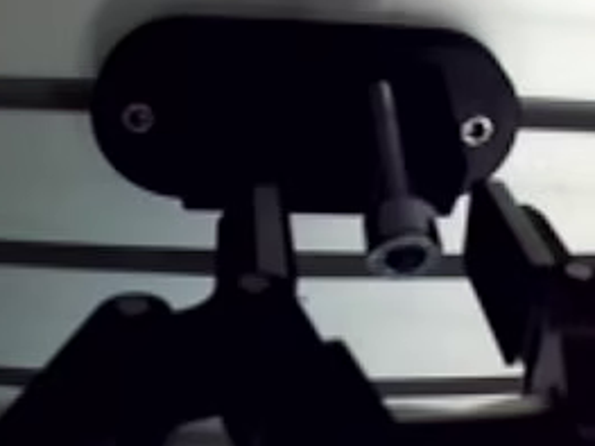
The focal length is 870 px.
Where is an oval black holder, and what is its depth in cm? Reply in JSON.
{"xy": [202, 107], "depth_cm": 20.1}
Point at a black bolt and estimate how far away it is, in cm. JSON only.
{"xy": [399, 186], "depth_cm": 17.6}
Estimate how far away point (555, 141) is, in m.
0.222
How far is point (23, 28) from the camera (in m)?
0.203
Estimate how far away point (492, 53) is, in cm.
20.9
